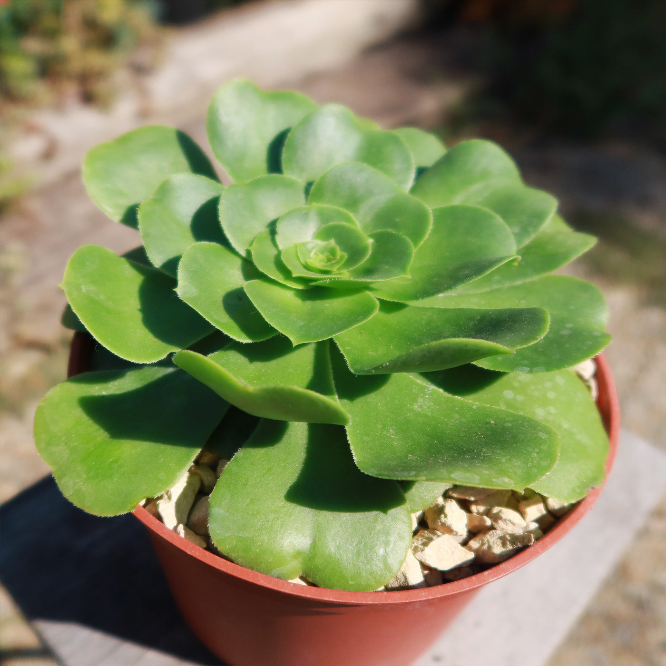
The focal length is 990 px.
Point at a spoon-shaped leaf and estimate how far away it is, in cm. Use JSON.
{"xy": [439, 433], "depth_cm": 21.6}
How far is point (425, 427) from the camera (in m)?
0.22
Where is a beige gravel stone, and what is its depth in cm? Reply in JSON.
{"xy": [439, 550], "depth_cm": 22.7}
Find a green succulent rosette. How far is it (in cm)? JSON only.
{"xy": [323, 332], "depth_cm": 21.8}
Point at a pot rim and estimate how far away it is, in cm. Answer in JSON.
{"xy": [395, 595], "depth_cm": 21.1}
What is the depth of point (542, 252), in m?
0.25
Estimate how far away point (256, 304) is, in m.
0.22
